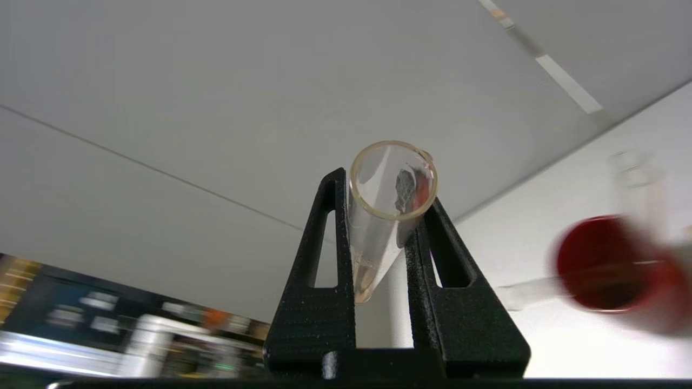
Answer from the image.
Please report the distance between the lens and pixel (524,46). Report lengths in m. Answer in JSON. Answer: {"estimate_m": 0.342}
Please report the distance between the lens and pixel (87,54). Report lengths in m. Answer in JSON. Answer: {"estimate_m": 0.361}
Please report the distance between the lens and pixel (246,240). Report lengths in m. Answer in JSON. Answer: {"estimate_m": 0.619}
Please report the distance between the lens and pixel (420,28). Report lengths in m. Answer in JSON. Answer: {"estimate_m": 0.330}
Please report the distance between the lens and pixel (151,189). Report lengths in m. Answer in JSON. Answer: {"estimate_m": 0.522}
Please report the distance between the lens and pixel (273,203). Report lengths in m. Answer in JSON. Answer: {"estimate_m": 0.537}
